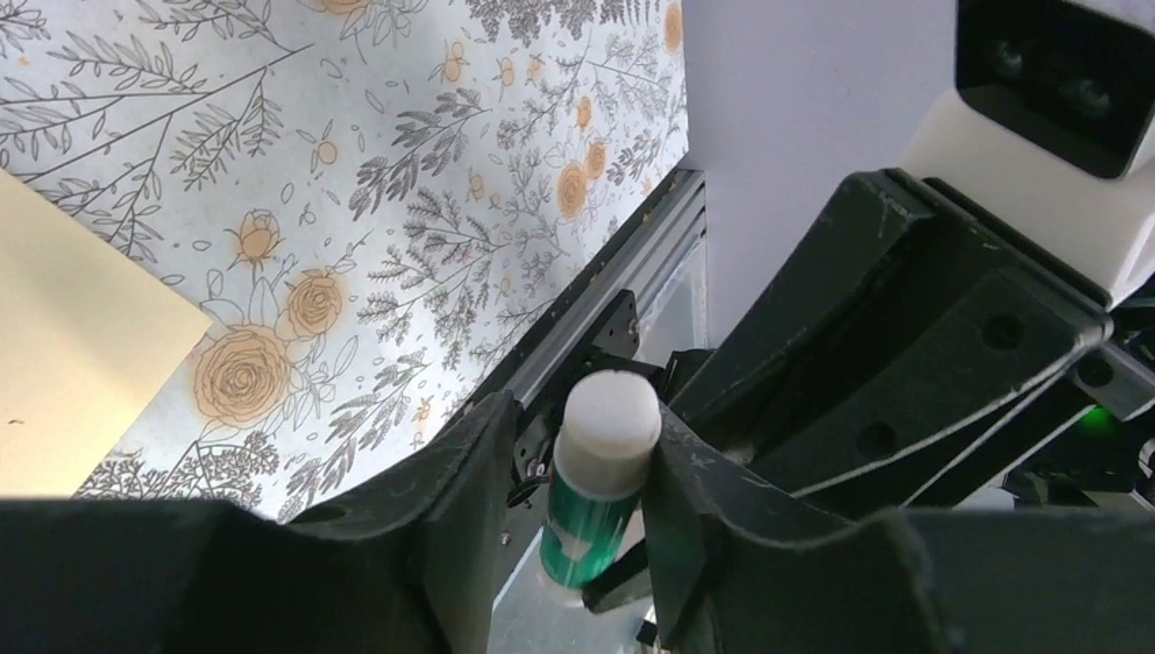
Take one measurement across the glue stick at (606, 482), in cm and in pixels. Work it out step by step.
Actual span ≈ 1.7 cm
Edges: (552, 468), (639, 491)
Apparent span = √((639 - 552)² + (491 - 468)²) = 90 px
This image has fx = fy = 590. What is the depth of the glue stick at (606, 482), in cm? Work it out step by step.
Distance from the camera = focal length · actual span / apparent span = 590 · 1.7 / 90 = 11.1 cm
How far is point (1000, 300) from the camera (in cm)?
11.7
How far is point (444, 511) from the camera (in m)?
0.076
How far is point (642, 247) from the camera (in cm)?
55.3
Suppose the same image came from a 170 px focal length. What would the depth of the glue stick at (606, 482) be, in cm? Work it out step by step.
Distance from the camera = focal length · actual span / apparent span = 170 · 1.7 / 90 = 3.2 cm
